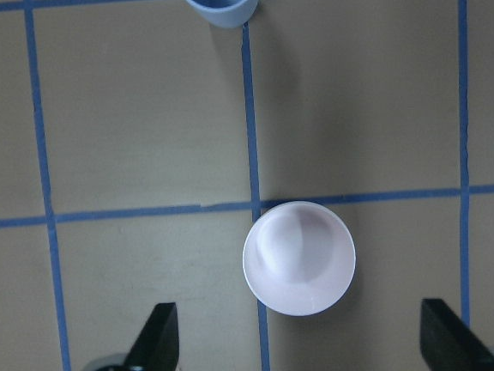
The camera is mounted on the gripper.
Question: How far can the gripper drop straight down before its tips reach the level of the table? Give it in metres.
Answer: 0.296 meters

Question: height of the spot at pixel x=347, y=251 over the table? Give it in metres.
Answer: 0.034 meters

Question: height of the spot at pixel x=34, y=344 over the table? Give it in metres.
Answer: 0.000 meters

